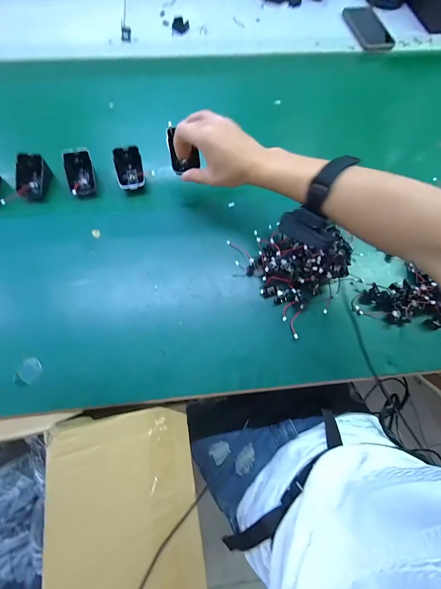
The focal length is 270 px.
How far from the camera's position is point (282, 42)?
25.77 inches

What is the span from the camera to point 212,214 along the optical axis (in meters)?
0.459

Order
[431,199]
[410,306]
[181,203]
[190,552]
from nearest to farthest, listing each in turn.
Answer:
1. [431,199]
2. [190,552]
3. [410,306]
4. [181,203]

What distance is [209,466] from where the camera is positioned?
476 mm

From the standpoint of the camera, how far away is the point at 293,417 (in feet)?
1.521

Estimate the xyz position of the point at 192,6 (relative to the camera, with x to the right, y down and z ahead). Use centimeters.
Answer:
(-7.1, -72.4, 68.0)

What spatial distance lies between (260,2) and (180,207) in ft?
2.216

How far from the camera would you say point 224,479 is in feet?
1.507

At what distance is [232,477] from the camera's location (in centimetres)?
45.2

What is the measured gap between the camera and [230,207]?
0.458m

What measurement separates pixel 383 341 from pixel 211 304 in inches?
10.16

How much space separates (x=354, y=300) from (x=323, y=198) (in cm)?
17.7

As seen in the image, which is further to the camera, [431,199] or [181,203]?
[181,203]

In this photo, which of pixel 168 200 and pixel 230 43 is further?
pixel 230 43

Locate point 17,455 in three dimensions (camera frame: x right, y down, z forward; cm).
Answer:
(-25.6, 20.2, 34.0)

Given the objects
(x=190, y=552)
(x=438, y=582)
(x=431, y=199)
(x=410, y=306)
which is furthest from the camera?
(x=410, y=306)

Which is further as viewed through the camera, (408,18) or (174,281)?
(408,18)

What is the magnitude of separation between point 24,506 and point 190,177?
1.582 ft

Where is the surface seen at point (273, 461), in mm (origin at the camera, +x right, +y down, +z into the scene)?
(86, 272, 439)

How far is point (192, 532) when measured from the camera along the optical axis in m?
0.349

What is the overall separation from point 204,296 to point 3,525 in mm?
367

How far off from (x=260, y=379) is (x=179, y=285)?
18.0cm

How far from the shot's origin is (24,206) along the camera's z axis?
0.457 m
